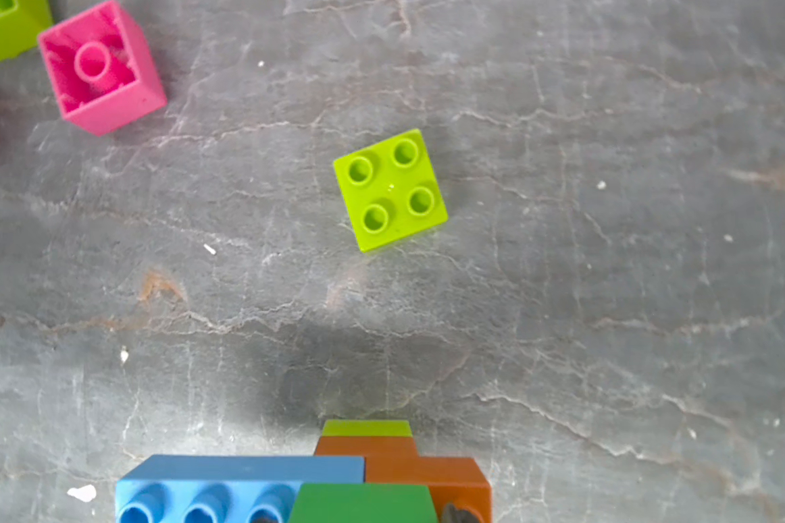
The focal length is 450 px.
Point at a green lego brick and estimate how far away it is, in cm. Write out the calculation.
Position in the image: (386, 175)
Endpoints: (375, 144), (405, 237)
Apparent size = sqrt((405 - 375)**2 + (237 - 144)**2) = 98 px
Actual size ~ 3.2 cm
Distance from the camera = focal length * actual size / apparent size = 450 * 3.2 / 98 = 14.7 cm
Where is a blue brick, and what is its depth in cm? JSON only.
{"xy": [188, 502], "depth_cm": 11.5}
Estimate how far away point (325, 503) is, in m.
0.099
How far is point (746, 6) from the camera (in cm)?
16.4
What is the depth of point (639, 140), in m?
0.166
